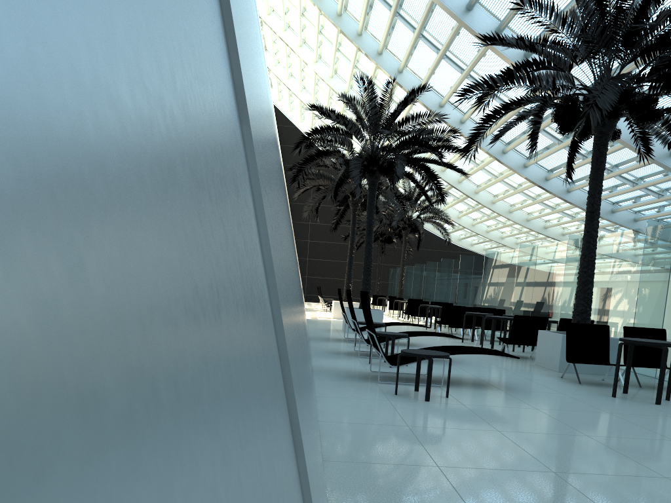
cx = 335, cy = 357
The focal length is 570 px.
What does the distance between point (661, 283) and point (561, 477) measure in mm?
7258

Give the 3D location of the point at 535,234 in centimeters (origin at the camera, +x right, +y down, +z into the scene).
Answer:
(1106, -680, 3156)

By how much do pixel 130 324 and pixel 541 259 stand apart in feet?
51.8

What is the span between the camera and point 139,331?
26 cm

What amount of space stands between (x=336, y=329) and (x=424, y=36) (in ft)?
31.6

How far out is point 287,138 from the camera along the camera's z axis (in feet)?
127

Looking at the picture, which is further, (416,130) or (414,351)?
(416,130)

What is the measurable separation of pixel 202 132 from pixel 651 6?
11.7 meters

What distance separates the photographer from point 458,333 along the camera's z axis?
18146mm

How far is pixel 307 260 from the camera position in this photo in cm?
3976

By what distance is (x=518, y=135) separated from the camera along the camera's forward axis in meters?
20.1

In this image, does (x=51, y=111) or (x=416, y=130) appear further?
(x=416, y=130)

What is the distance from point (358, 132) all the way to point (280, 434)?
1455 cm

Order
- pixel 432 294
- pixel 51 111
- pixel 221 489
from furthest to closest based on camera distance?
pixel 432 294 > pixel 221 489 > pixel 51 111

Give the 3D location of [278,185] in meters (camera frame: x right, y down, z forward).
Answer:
(-0.37, -1.10, 3.65)

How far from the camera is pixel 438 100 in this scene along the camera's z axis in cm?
2076

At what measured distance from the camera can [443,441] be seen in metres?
4.61

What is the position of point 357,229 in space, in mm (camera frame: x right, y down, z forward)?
(1449, -8469, 37722)

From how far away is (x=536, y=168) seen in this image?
69.8ft

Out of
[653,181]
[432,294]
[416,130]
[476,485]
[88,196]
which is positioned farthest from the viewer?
[432,294]

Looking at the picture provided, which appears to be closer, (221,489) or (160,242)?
(160,242)

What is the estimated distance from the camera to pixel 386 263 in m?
40.0

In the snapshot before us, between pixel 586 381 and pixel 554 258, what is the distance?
6.16 metres
